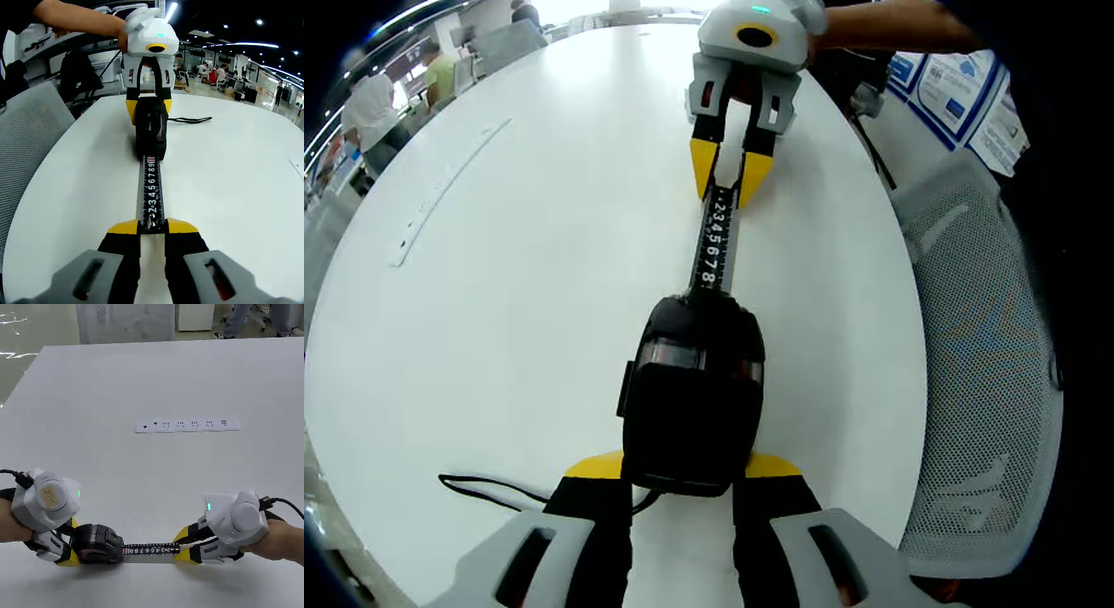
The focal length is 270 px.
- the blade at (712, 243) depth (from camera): 19.6cm
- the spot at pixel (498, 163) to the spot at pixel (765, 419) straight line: 41.6cm
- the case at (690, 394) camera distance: 7.7cm
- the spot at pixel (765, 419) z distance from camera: 15.9cm
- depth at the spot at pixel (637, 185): 22.0cm
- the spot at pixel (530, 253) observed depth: 19.1cm
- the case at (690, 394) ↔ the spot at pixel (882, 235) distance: 27.4cm
